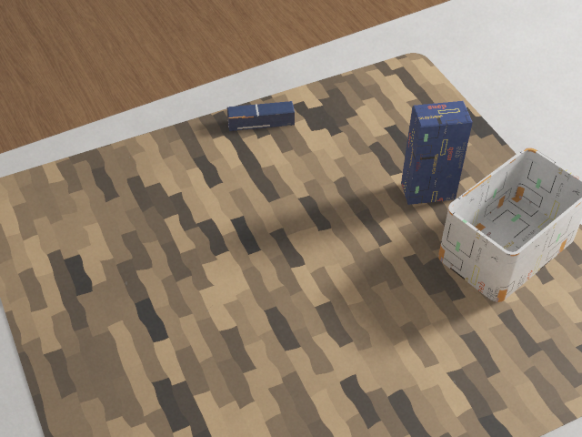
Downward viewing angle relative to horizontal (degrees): 49
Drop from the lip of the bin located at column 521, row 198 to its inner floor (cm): 5.0
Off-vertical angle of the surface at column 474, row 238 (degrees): 0
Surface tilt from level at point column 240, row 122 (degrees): 89
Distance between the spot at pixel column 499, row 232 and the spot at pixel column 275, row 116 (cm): 20.3
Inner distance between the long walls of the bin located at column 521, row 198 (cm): 5.5
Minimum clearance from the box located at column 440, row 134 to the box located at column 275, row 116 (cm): 10.6
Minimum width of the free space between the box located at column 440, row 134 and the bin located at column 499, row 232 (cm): 2.6
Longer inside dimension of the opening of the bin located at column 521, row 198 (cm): 8.9
